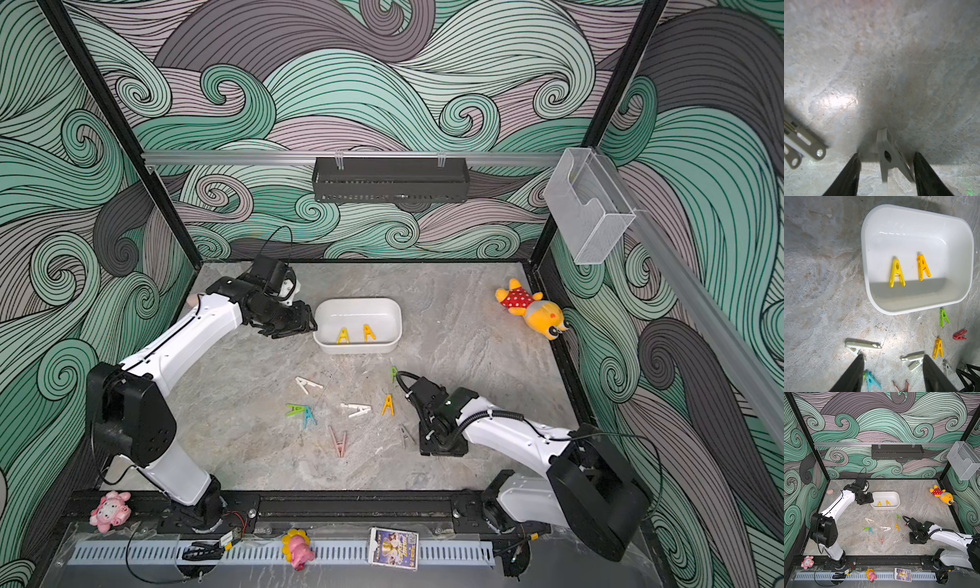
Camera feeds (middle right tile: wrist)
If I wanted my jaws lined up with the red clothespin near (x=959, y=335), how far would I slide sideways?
right: 20.9 cm
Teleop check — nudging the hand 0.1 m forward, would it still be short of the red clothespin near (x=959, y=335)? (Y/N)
Y
